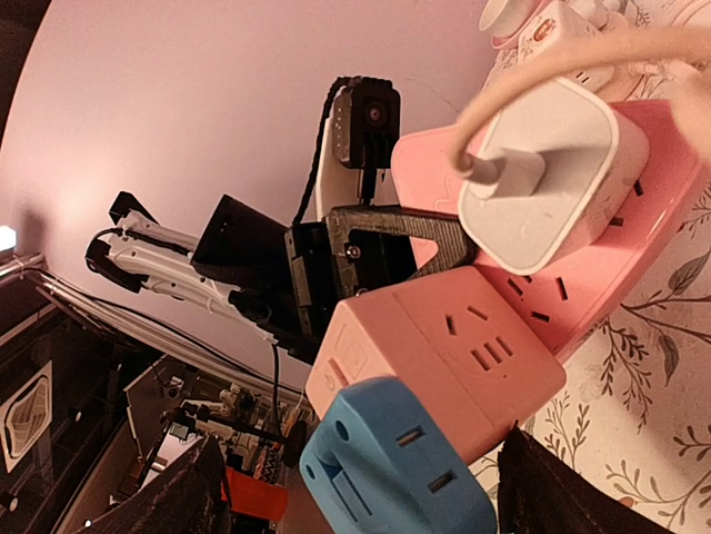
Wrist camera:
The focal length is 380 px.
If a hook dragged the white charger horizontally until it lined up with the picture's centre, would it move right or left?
left
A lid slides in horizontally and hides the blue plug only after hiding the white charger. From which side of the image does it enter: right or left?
right
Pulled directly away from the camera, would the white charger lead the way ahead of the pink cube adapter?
no
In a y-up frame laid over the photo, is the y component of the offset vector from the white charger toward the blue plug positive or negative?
negative
